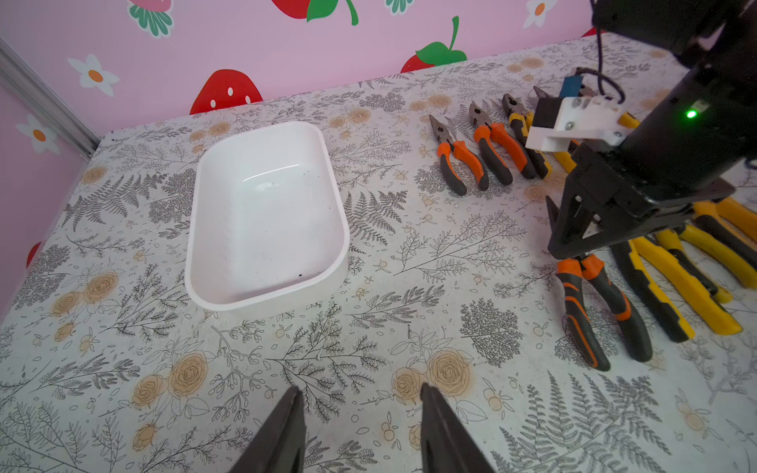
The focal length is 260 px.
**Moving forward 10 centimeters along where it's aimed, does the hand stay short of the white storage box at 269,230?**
Yes.

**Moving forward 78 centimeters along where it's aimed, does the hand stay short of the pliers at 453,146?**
No.

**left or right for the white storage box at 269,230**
Left.

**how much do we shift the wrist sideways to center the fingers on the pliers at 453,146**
Right: 11.7 centimeters.

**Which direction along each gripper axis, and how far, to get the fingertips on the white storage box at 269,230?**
Left: 12.7 centimeters, down: 4.9 centimeters, forward: 24.7 centimeters.

